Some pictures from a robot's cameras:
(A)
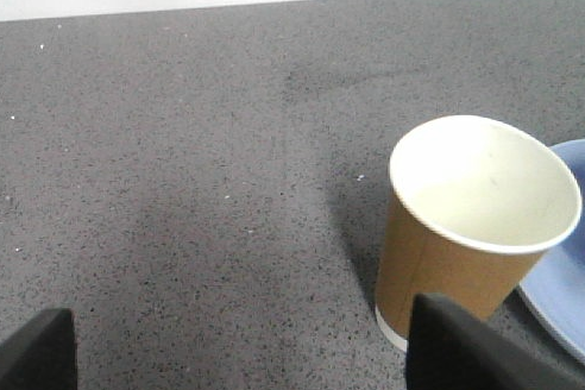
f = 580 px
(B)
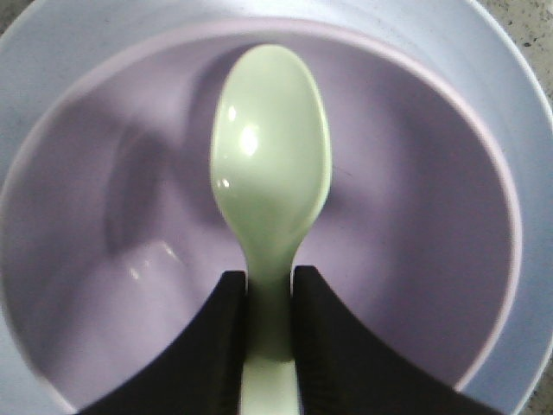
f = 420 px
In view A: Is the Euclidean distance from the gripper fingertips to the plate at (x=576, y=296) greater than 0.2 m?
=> Yep.
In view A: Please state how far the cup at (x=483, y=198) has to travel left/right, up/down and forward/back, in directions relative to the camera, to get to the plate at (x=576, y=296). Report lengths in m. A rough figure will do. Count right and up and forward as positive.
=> (+0.08, -0.06, +0.05)
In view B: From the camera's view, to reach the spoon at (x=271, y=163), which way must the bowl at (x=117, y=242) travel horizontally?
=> right
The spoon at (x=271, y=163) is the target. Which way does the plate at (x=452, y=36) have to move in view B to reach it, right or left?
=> left
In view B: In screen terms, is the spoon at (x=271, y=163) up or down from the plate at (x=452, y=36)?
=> down
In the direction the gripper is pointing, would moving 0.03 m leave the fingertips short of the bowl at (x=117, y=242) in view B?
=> Yep.
